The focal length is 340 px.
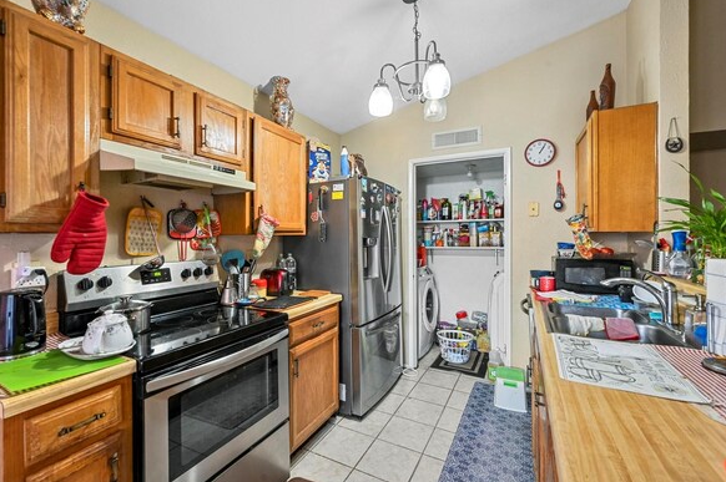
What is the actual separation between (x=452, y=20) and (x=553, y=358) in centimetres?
215

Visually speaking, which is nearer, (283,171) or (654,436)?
(654,436)

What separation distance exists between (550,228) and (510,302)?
70 centimetres

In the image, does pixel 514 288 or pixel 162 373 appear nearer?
pixel 162 373

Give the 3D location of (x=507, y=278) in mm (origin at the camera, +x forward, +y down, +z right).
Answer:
(2983, 322, 1236)

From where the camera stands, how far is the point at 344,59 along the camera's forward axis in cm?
240

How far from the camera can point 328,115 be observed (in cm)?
312

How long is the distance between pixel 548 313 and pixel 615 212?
2.85ft

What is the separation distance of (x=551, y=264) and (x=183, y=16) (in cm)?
297

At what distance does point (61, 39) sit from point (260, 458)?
76.1 inches

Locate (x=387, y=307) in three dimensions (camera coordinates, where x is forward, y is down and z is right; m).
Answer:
(2.77, 0.54, 0.19)

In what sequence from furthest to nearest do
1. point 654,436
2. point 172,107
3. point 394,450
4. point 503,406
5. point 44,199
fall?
point 503,406 > point 394,450 > point 172,107 > point 44,199 > point 654,436

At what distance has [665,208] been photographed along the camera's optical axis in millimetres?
1969

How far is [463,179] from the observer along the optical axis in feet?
13.1

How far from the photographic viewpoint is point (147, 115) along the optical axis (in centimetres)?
150

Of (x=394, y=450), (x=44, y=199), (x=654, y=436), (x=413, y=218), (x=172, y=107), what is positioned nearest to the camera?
(x=654, y=436)

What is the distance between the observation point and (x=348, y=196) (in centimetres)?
238

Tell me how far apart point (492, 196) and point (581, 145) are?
4.06ft

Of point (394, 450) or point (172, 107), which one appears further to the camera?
point (394, 450)

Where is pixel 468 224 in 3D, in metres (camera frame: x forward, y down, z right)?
(3.88, -0.18, 1.18)

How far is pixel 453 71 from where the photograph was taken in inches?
115

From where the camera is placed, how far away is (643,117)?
2.05 meters

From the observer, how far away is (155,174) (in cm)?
148
